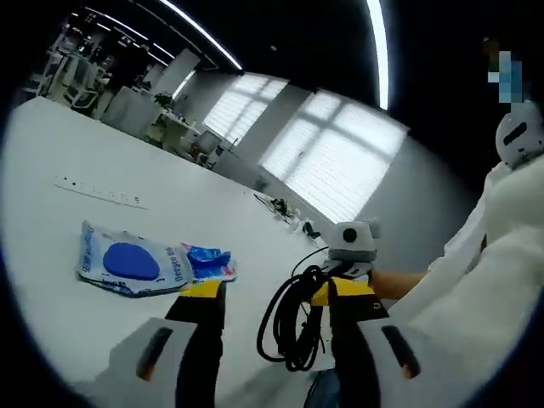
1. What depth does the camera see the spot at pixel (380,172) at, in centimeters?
201.6 centimeters.
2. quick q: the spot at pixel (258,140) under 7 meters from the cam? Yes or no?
Yes.
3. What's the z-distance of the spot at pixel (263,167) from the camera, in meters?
2.829 meters.
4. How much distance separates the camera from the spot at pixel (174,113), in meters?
3.001 meters.
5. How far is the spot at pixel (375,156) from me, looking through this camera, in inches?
81.7 inches.
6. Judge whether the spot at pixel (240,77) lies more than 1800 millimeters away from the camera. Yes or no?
Yes.
